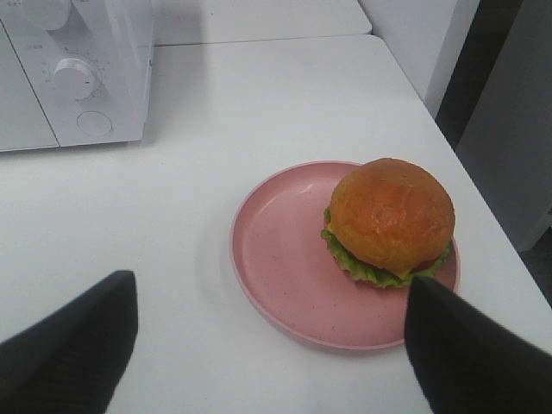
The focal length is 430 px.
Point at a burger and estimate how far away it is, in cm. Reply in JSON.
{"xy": [390, 216], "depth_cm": 31.4}
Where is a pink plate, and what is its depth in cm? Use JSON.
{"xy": [285, 266], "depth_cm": 38.5}
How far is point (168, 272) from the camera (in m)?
0.39
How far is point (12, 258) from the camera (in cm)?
40.0
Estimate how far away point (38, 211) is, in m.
0.44
